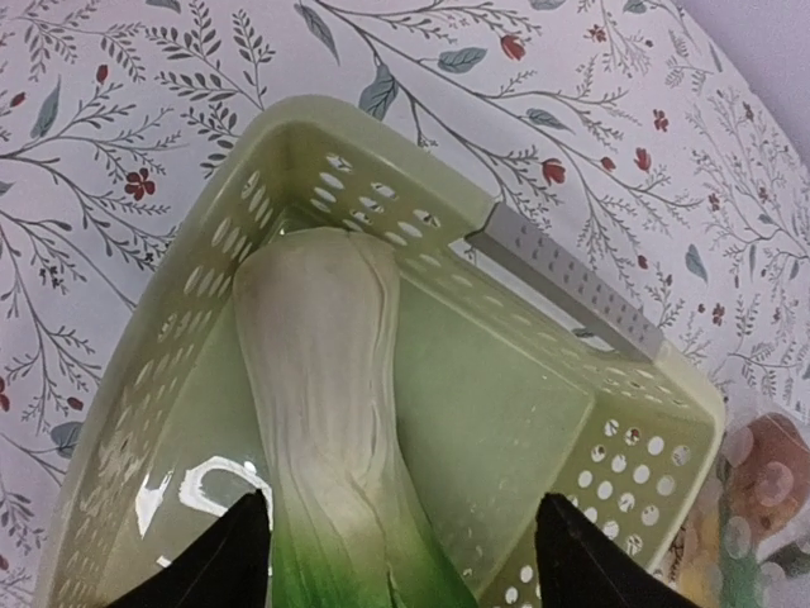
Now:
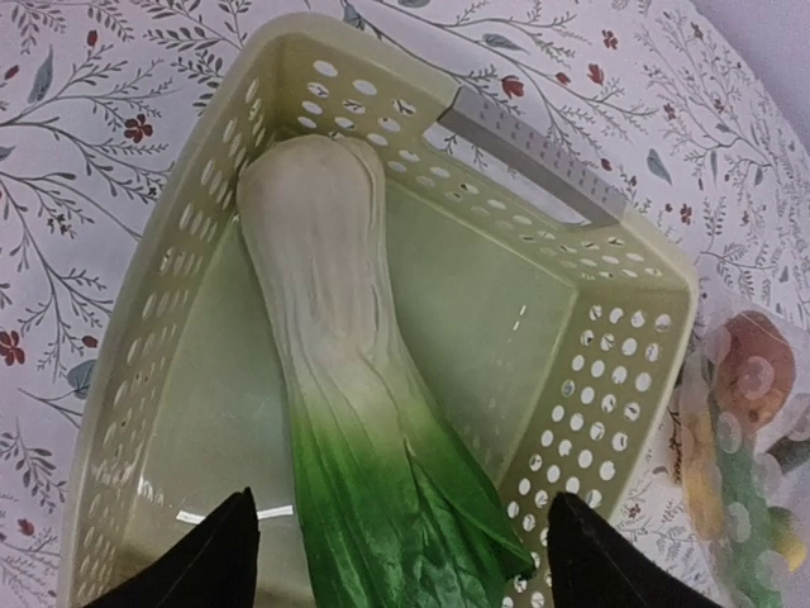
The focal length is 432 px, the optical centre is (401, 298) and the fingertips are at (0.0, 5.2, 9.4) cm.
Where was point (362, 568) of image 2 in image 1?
out of view
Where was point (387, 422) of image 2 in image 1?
[372, 550]
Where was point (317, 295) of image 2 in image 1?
[309, 415]
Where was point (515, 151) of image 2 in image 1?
[551, 284]
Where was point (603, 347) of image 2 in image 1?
[613, 468]
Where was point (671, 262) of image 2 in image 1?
[699, 399]
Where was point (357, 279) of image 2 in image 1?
[356, 401]
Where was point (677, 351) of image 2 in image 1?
[692, 489]
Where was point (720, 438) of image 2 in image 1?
[727, 542]
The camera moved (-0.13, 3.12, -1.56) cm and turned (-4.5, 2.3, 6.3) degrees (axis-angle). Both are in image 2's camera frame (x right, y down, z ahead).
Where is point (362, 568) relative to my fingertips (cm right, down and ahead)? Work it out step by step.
Same point in image 1: out of view, so can't triangulate
Estimated depth ≈ 14.7 cm
Right of the camera ≈ -1.5 cm
Down from the camera ≈ 10.6 cm
Offset = (right, down, depth) - fingertips = (-1.5, 10.6, 14.7) - (0.0, 5.2, 9.4) = (-1.5, 5.4, 5.3) cm
Between the fingers? no
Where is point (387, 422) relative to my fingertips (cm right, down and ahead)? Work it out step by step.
Same point in image 1: (372, 550)
Lens distortion: too large to triangulate
Estimated depth ≈ 15.0 cm
Right of the camera = (x - centre x) * depth / focal length = (387 - 401) * 15.0 / 432 = -0.5 cm
Down from the camera = (y - centre y) * depth / focal length = (422 - 298) * 15.0 / 432 = 4.3 cm
Offset = (right, down, depth) - fingertips = (-0.5, 4.3, 15.0) - (0.0, 5.2, 9.4) = (-0.5, -0.9, 5.6) cm
Between the fingers? no
